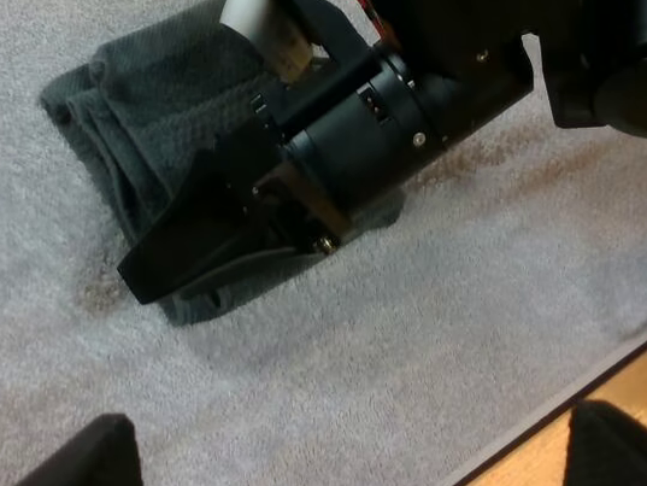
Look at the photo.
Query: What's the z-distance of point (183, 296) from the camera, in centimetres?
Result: 32 cm.
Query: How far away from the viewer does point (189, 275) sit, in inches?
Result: 12 in.
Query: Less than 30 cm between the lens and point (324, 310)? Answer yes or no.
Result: No.
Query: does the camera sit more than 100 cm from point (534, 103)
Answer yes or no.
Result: No.
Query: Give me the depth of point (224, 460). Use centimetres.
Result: 38 cm.
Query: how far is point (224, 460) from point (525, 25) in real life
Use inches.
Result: 10 in.
